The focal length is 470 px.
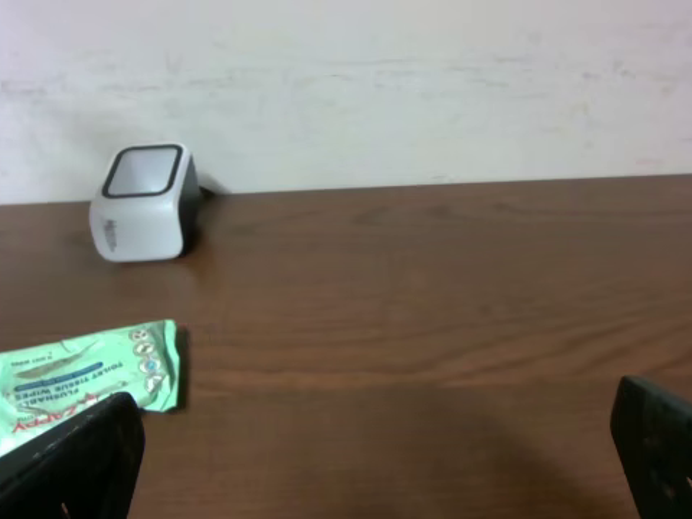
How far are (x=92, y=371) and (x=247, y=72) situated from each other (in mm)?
372

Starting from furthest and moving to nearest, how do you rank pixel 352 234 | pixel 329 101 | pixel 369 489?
pixel 329 101, pixel 352 234, pixel 369 489

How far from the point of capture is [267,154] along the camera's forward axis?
58.9 cm

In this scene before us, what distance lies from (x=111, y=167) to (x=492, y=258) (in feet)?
1.308

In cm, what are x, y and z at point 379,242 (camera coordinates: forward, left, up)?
(48.5, -3.6, 1.7)

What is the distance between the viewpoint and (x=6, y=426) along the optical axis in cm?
28.7

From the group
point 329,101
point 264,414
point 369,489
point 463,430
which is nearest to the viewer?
point 369,489

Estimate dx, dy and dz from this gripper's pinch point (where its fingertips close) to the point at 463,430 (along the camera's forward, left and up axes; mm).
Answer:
(188, -68, -70)

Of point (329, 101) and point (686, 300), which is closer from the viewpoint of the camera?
point (686, 300)

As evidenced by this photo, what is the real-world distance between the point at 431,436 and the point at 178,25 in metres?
0.493

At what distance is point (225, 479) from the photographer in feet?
0.879

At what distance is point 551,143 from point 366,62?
24.9 cm

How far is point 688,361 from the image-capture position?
0.316 meters

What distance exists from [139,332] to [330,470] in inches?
6.39

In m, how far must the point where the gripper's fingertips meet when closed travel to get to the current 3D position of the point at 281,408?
0.227

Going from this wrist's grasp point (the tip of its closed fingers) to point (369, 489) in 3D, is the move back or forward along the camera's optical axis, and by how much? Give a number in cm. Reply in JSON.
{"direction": "forward", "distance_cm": 16.0}

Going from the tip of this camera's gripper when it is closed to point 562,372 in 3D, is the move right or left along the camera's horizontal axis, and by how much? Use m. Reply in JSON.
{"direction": "right", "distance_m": 0.146}

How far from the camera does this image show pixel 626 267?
0.419 meters

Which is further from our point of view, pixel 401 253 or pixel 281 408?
pixel 401 253

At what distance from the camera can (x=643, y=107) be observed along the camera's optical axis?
0.545 m

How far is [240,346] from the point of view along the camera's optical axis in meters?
0.363

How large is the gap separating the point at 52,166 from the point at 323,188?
345 mm

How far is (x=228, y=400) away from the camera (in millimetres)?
318

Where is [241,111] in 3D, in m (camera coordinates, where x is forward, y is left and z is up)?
(0.562, 0.124, 0.177)

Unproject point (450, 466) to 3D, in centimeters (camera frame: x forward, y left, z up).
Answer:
(26.3, -6.0, -11.7)

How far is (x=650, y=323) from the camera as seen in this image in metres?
0.352
